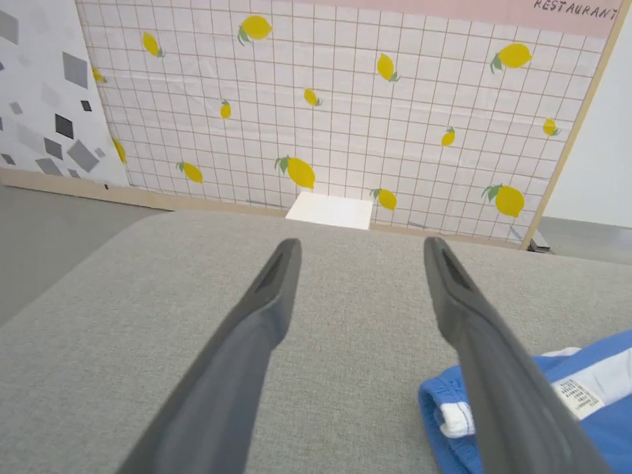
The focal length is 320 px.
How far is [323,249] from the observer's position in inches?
15.45

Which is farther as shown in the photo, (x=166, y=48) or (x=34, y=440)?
(x=166, y=48)

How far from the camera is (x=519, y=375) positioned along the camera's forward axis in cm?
6.4

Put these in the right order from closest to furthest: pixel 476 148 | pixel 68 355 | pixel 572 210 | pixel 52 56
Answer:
pixel 68 355
pixel 476 148
pixel 52 56
pixel 572 210

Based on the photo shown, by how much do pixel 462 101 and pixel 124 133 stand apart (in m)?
0.94

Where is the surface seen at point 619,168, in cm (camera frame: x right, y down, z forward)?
(92.8, -21.1, 87.9)

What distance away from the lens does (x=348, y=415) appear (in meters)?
0.23

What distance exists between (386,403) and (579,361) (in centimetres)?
14.7

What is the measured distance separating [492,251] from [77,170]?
1252 mm

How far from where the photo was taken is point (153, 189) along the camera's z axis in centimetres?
108.2

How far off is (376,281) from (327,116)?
1.974ft

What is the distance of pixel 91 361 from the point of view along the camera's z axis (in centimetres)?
27.2

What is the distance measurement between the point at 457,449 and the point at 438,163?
0.75m

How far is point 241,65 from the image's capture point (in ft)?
2.61

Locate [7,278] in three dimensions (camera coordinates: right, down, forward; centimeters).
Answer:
(-79.9, 10.7, 88.2)

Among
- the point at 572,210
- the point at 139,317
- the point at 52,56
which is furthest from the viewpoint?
the point at 572,210

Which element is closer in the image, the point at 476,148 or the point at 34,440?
the point at 34,440

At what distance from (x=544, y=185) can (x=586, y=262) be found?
1.643 feet

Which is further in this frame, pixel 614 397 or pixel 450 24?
pixel 450 24

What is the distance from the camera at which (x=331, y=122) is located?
0.83m

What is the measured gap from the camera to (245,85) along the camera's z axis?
2.702 feet

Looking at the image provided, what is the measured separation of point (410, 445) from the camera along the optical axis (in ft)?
0.69

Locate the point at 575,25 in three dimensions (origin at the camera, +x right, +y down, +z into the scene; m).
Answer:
(0.543, -0.446, 0.595)
